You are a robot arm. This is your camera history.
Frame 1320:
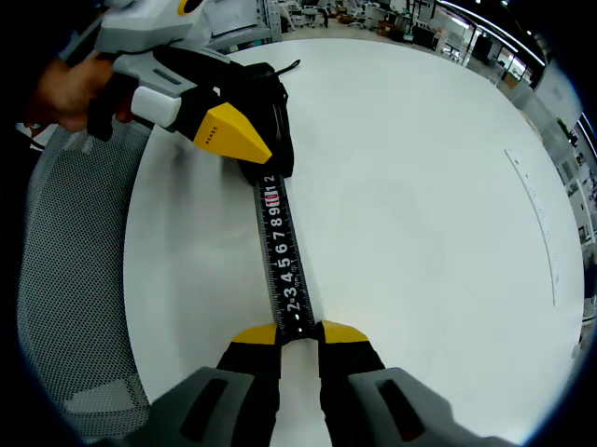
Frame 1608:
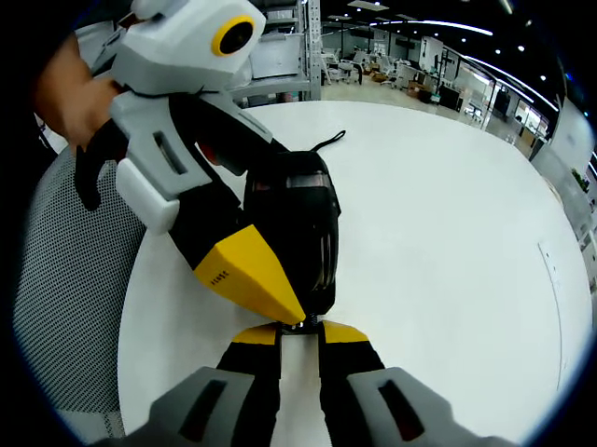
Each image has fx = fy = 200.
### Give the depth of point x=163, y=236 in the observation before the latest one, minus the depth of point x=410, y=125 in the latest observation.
-168 millimeters

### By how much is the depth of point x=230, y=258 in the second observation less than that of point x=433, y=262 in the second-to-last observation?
72 millimeters

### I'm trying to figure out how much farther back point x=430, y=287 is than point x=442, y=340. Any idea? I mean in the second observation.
approx. 27 millimeters

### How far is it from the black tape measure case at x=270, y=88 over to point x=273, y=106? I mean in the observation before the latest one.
approx. 14 millimeters

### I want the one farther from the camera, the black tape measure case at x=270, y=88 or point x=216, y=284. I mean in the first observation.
point x=216, y=284

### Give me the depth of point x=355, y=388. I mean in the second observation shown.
approx. 48 millimeters

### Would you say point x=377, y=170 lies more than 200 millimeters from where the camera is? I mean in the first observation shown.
no

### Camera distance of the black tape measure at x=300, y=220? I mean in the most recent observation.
approx. 82 millimeters

